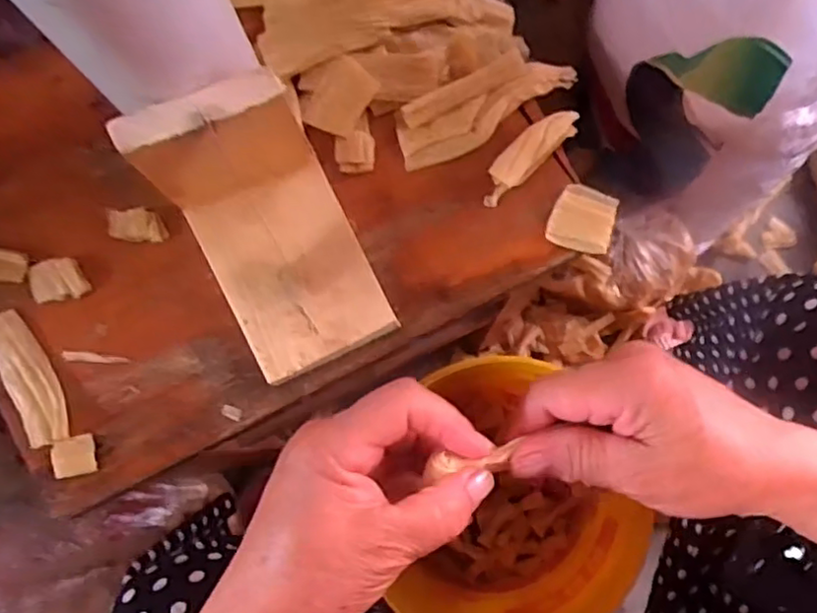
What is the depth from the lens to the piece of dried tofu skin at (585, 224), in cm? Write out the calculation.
Edges: (551, 208), (612, 232)
Real size across the view ≈ 3.8 cm
Apparent size = √((612 - 551)² + (232 - 208)²) = 66 px
Focal length ≈ 660 px
Depth = focal length · real size / apparent size = 660 · 3.8 / 66 = 38.0 cm
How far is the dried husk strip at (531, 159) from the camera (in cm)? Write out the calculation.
Edges: (483, 202), (577, 113)
Real size across the view ≈ 7.5 cm
Apparent size = √((577 - 483)² + (202 - 113)²) = 129 px
Depth = focal length · real size / apparent size = 660 · 7.5 / 129 = 38.4 cm
